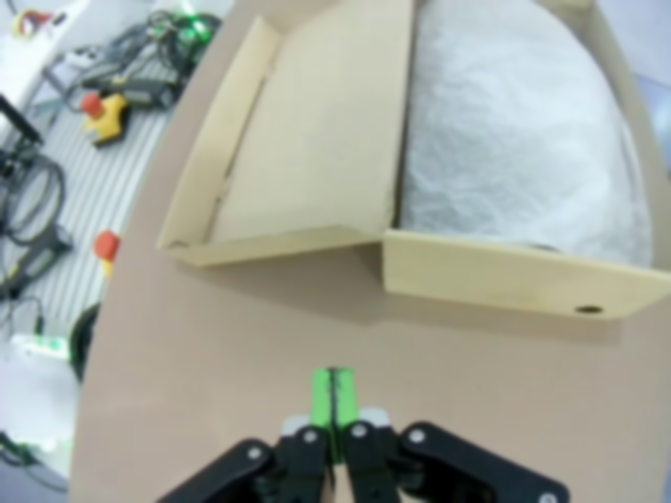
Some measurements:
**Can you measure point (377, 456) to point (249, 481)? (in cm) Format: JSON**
{"result_cm": 3.3}

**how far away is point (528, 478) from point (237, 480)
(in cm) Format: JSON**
{"result_cm": 7.1}

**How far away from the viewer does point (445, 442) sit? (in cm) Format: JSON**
{"result_cm": 8.9}

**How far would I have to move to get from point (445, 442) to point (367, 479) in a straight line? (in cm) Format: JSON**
{"result_cm": 2.4}

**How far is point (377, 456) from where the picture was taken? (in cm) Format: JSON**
{"result_cm": 8.7}

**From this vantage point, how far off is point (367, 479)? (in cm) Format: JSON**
{"result_cm": 7.9}

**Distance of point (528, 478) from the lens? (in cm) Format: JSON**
{"result_cm": 7.2}

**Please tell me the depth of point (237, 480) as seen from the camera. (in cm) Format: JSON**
{"result_cm": 8.4}

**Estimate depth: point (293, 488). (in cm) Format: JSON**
{"result_cm": 8.0}

